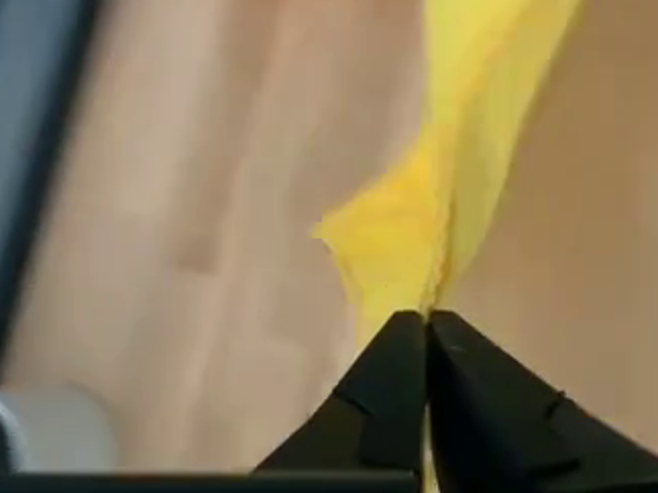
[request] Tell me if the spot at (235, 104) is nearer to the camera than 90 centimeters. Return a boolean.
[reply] True
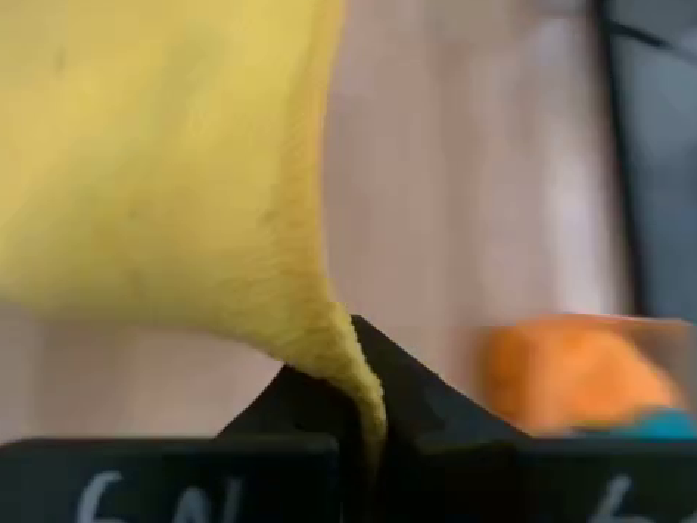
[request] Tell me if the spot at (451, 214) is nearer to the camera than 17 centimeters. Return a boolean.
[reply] False
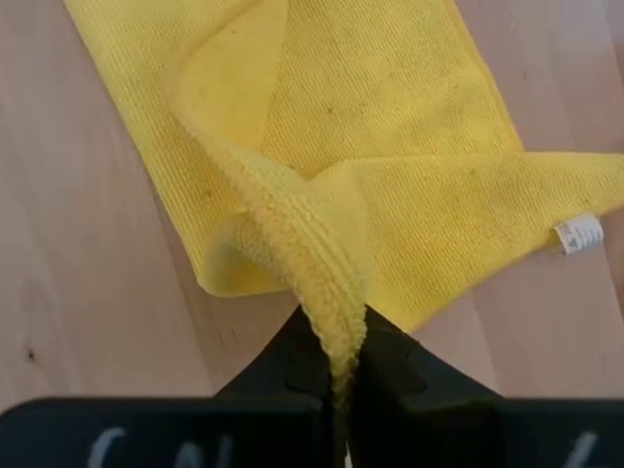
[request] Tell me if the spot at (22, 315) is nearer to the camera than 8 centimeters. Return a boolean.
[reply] False
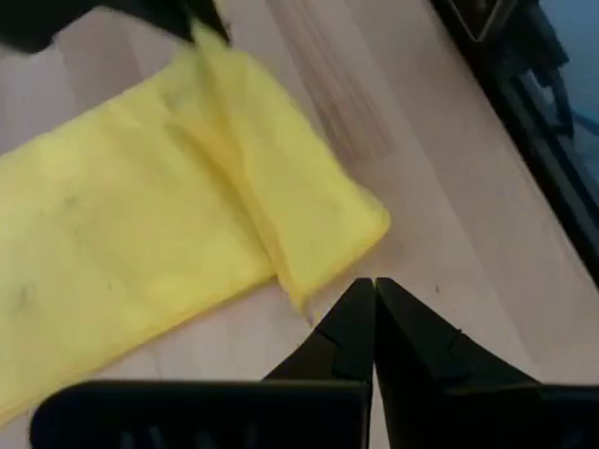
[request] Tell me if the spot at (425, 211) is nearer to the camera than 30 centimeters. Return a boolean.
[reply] True
